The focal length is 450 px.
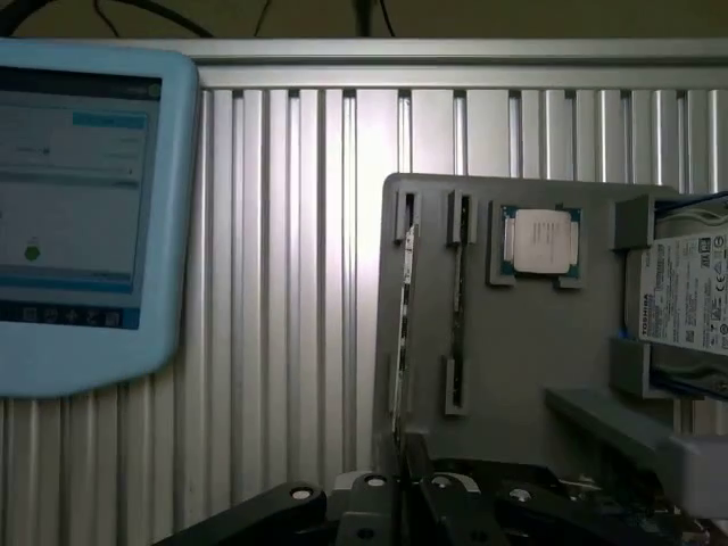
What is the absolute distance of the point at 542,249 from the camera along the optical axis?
295 mm

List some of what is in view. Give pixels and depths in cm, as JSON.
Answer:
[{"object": "light-blue tablet", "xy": [80, 216], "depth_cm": 28.6}, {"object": "ram", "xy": [399, 330], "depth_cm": 30.5}, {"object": "holder", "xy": [512, 377], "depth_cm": 30.6}, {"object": "square silver processor chip", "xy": [543, 241], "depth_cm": 29.5}, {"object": "slatted table", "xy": [286, 284], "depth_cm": 31.8}, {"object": "hard drive", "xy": [696, 294], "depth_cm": 23.5}]

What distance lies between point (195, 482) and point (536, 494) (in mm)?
281

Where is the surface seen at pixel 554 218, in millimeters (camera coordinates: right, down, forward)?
(127, -39, 295)

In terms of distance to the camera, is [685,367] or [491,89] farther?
[491,89]

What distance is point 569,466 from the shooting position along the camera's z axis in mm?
304

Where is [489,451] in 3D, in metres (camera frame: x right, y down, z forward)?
(0.087, 0.118, 0.305)

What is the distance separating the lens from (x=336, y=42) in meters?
0.320

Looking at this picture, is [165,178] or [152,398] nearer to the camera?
[165,178]

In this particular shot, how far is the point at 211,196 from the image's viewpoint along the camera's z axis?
1.049ft

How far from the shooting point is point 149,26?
37.0cm

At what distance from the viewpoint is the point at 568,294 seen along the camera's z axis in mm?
307

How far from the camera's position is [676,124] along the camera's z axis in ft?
1.050

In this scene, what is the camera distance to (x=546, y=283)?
12.11 inches

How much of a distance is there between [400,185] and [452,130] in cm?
5.7

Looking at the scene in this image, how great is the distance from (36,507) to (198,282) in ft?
0.637

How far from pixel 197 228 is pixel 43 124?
11.6cm

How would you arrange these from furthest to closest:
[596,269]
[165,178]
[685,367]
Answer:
[596,269] → [165,178] → [685,367]
